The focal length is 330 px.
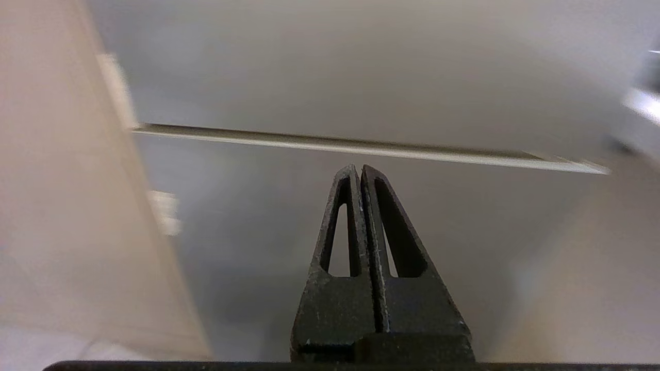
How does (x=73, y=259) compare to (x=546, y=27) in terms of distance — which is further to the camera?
(x=73, y=259)

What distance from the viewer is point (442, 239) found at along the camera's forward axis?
49.0 centimetres

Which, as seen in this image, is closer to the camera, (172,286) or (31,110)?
(31,110)

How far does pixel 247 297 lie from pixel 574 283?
2.067ft

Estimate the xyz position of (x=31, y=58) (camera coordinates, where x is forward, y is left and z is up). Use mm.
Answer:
(514, 466, 197)

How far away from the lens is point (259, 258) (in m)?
0.569

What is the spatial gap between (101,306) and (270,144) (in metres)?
0.815

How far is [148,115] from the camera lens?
0.443 meters

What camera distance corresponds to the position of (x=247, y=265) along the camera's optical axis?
58.2cm

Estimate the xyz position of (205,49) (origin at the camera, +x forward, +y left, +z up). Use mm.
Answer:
(381, 145, 156)

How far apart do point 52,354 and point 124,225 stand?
64.5 centimetres

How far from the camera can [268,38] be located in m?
0.364

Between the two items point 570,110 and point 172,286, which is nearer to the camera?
point 570,110

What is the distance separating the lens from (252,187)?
0.484 metres

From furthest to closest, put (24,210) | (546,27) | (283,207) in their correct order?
(24,210) > (283,207) > (546,27)

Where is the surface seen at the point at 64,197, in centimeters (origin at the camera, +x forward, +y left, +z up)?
(67.9, 55.0, -2.2)

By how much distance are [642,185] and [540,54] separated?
1.152 ft

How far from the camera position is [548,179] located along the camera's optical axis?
1.364 feet

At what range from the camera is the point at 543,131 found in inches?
15.05

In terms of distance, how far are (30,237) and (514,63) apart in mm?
1015

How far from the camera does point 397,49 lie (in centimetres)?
35.2

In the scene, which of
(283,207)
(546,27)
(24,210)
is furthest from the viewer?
(24,210)

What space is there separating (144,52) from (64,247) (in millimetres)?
630
